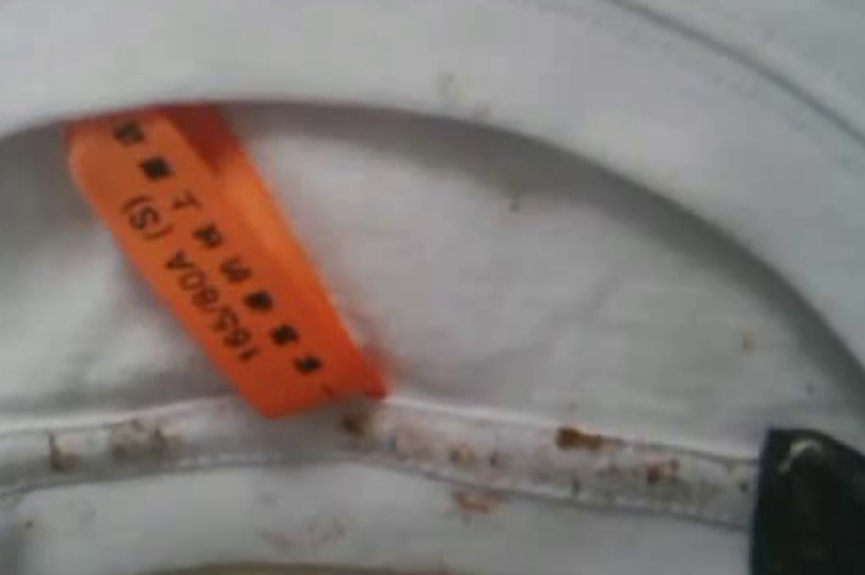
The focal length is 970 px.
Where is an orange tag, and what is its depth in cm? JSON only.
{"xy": [170, 180], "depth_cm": 11.1}
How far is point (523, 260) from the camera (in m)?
0.12
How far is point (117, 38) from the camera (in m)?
0.11
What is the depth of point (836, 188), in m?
0.11
